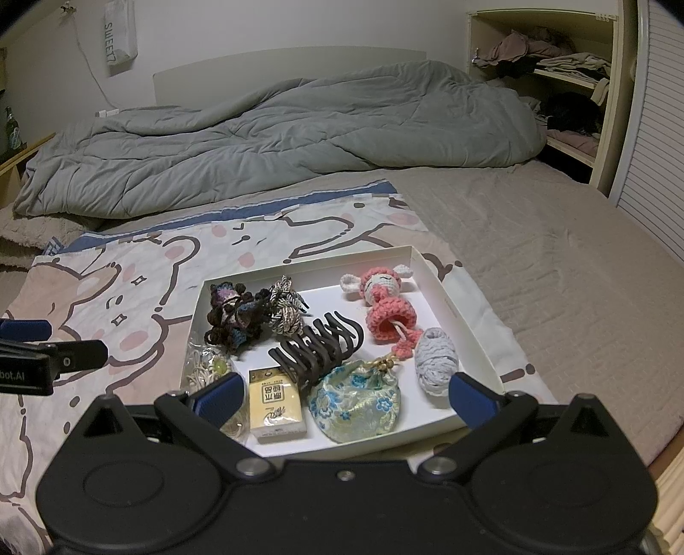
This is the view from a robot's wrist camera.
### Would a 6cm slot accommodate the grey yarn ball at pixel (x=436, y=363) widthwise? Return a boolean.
true

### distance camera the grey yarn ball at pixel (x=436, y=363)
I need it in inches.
12.0in from the camera.

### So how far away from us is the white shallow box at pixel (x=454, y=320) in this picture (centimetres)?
Roughly 36.6cm from the viewpoint.

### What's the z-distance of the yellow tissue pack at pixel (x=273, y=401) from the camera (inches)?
Looks like 11.7in.

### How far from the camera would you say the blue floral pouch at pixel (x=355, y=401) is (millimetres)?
About 294mm from the camera.

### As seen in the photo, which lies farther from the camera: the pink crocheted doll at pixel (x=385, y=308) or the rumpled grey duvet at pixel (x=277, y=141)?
That would be the rumpled grey duvet.

